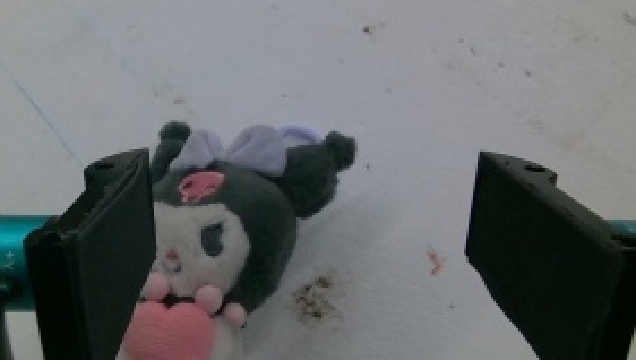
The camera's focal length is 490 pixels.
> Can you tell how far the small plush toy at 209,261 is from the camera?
About 16.7 centimetres.
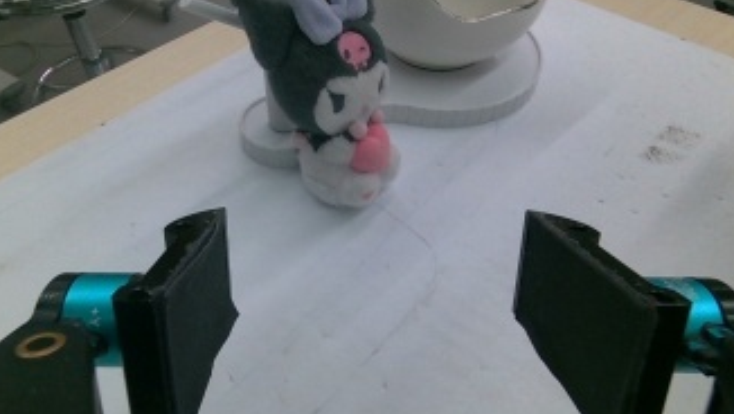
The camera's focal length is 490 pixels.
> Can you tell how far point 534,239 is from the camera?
About 10.6 centimetres.
